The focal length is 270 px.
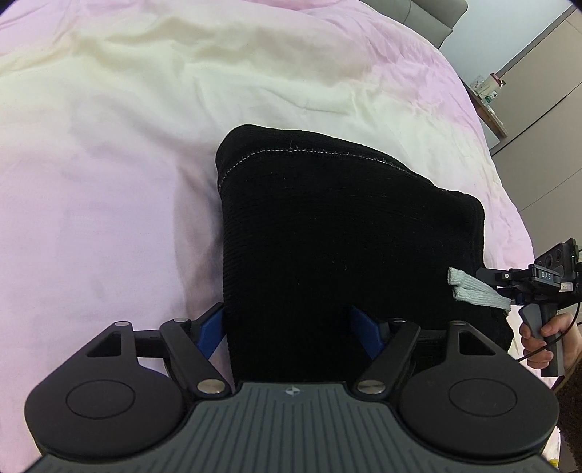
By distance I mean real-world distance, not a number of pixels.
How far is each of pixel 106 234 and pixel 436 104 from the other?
0.69 metres

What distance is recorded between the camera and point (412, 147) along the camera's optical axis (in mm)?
373

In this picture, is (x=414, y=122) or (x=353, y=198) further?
(x=414, y=122)

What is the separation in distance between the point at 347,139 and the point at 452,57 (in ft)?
4.84

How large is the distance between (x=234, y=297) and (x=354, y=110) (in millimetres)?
298

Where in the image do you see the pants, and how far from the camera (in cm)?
[349,233], 15.3 cm

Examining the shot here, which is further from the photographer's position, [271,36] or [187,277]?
[271,36]

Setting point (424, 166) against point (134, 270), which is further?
point (424, 166)

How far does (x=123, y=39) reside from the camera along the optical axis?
0.16m

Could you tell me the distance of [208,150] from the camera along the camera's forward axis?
0.18 meters

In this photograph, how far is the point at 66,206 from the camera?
0.384ft

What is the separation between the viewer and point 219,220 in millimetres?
170

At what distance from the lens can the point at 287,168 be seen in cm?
15.5

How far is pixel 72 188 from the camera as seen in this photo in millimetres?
123

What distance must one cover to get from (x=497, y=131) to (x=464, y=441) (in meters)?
1.75

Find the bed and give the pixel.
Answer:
(109, 182)

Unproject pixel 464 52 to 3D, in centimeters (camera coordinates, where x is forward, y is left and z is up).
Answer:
(104.0, -98.1, 109.1)

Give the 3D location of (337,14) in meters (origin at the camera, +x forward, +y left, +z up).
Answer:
(0.351, -0.076, 0.405)

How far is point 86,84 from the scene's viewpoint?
0.14 meters
